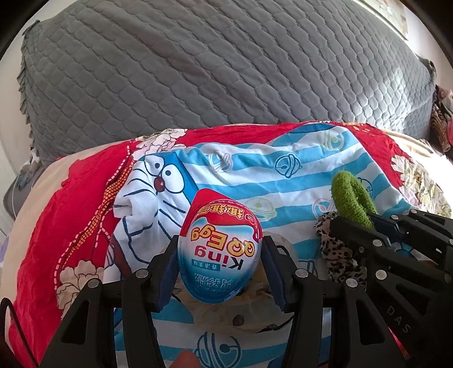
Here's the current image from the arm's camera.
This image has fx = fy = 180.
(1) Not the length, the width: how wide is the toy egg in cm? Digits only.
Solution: 4.9
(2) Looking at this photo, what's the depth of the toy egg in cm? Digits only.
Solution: 8.5
